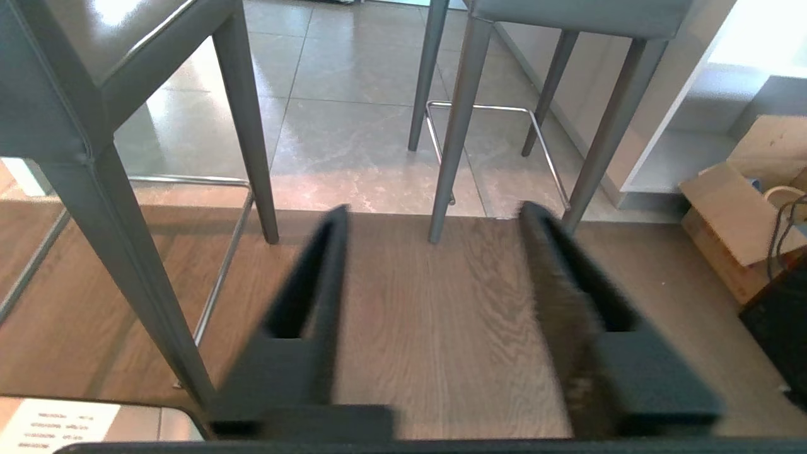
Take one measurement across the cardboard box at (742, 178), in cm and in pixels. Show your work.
Physical span ≈ 38.4 cm
Endpoints: (712, 266), (764, 116)
Span in pixels = √((764 - 712)² + (266 - 116)²) = 159 px
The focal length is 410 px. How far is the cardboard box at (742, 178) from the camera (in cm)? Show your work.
Depth = focal length · physical span / span in pixels = 410 · 38.4 / 159 = 99.0 cm
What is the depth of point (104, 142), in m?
0.315
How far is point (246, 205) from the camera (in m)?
0.827
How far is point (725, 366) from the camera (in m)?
0.865
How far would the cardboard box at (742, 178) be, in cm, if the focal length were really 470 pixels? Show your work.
Depth = focal length · physical span / span in pixels = 470 · 38.4 / 159 = 113.5 cm
